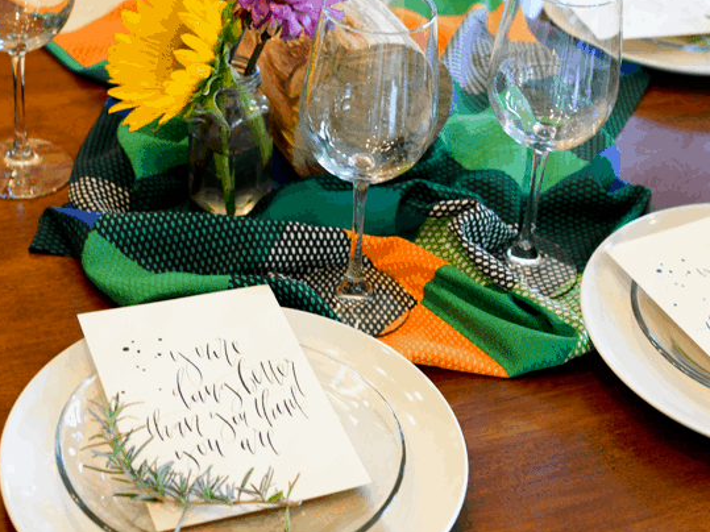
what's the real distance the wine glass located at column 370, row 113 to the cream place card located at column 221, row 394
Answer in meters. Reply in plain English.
The cream place card located at column 221, row 394 lies at a distance from the wine glass located at column 370, row 113 of about 0.196 metres.
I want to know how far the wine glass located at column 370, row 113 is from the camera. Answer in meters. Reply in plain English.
The wine glass located at column 370, row 113 appears at a camera distance of 1.071 metres.
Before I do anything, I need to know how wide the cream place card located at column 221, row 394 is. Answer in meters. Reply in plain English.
Edge to edge, the cream place card located at column 221, row 394 spans 0.142 metres.
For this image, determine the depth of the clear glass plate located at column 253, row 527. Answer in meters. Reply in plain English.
The z-distance from the camera to the clear glass plate located at column 253, row 527 is 0.950 metres.
